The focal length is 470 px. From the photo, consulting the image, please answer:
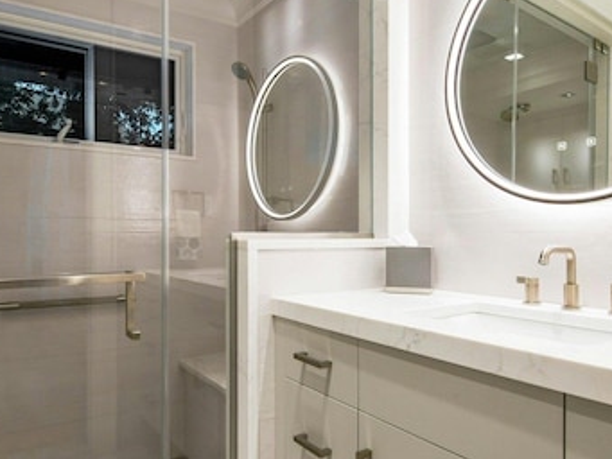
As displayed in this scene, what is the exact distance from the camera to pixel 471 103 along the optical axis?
156cm

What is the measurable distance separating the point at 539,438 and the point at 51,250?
1.40 meters

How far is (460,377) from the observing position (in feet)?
2.79

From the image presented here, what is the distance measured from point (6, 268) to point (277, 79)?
3.49ft

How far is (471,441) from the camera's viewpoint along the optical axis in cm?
83

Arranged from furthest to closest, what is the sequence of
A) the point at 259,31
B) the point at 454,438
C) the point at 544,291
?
the point at 259,31 → the point at 544,291 → the point at 454,438

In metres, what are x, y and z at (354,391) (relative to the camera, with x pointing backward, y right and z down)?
(-1.08, 0.11, 0.38)

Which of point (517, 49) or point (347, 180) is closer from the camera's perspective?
point (517, 49)

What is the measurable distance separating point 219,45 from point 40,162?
2.26 feet

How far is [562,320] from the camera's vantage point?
1166 millimetres

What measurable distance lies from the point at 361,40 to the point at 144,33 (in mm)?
783

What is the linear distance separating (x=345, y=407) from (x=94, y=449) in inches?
36.7

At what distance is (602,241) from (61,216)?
1.56 meters

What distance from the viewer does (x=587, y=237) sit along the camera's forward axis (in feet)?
4.10

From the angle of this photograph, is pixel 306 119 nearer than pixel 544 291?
No

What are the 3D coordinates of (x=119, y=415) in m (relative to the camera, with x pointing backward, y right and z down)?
(-1.50, -0.61, 0.61)

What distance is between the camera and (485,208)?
1.48 meters

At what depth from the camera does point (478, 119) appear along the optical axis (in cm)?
154

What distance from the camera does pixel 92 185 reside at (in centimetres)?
151

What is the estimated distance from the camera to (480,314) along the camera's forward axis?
135 centimetres

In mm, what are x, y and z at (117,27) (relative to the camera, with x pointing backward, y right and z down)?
(-1538, -621, -660)

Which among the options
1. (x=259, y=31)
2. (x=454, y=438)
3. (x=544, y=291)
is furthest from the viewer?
(x=259, y=31)

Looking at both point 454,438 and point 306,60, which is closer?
point 454,438
